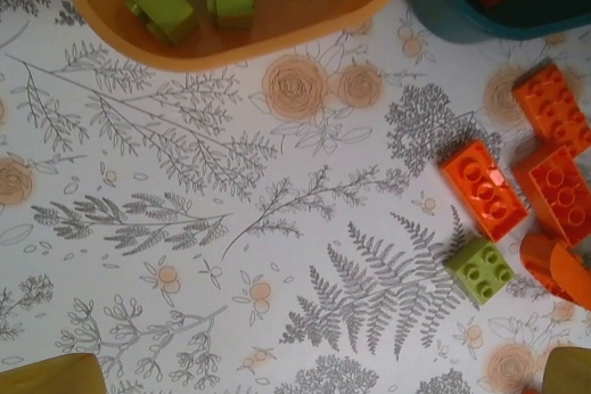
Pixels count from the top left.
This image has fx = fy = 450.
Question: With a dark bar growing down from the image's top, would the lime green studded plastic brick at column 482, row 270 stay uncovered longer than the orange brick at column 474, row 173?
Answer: yes

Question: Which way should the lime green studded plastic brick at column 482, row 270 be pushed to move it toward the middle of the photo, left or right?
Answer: left

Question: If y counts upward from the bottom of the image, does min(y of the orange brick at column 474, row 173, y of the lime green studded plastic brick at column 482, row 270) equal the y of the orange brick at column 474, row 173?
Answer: no

